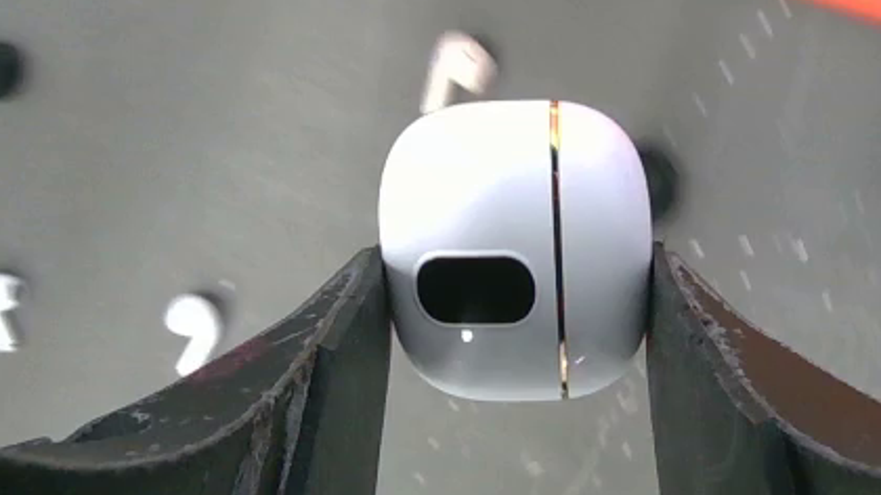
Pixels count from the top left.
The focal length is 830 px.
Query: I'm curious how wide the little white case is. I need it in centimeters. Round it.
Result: 4 cm
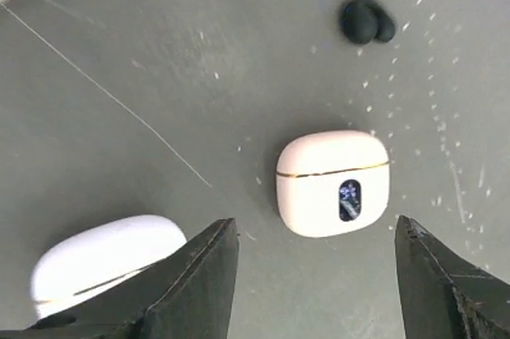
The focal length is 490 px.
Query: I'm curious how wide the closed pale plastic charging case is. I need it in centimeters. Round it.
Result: 5 cm
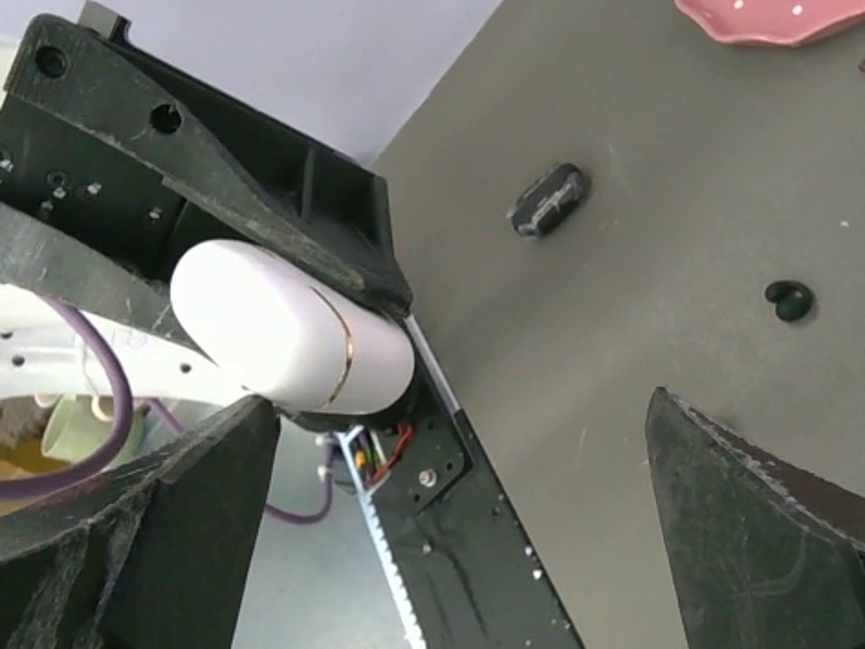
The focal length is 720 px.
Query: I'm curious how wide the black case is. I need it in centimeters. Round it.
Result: 4 cm
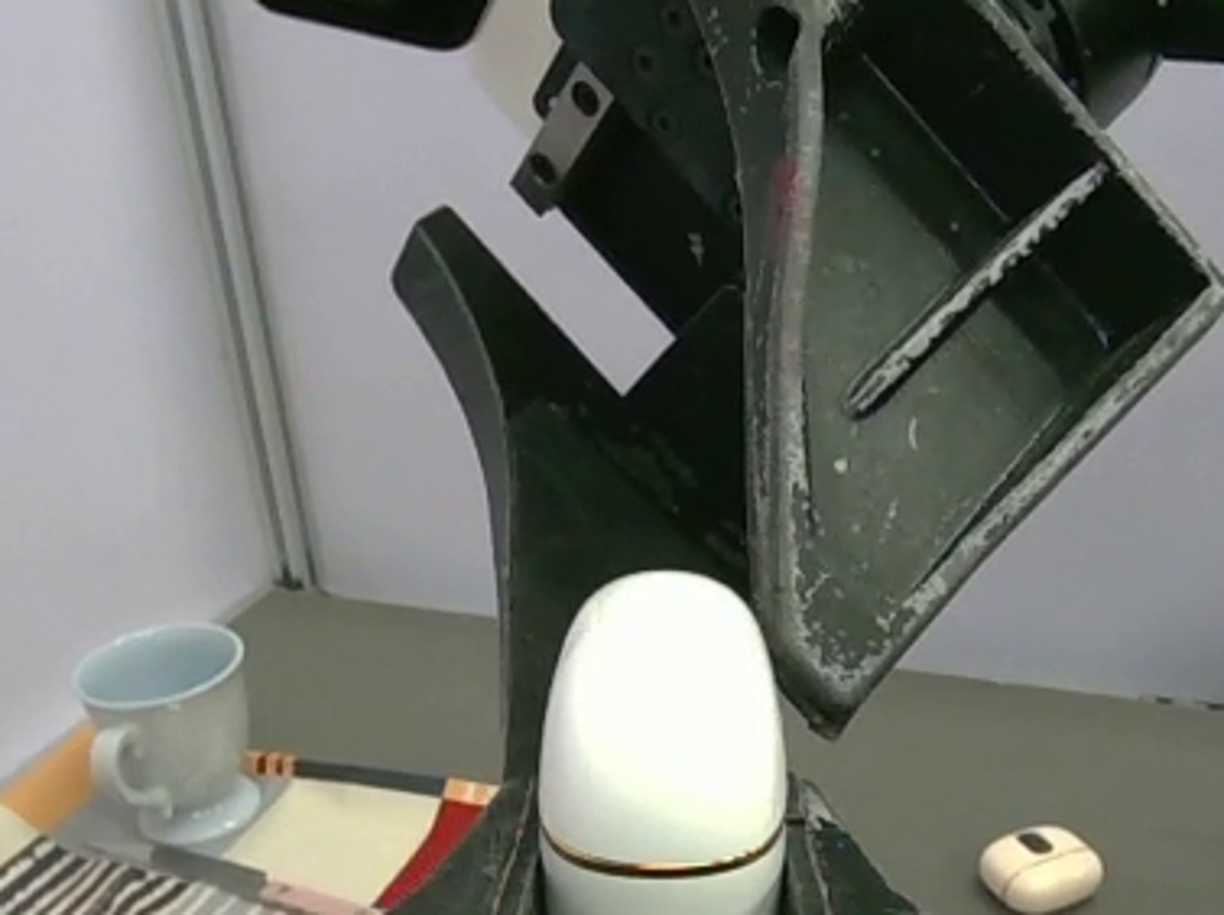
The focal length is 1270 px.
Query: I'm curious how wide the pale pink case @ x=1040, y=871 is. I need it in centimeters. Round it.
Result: 5 cm
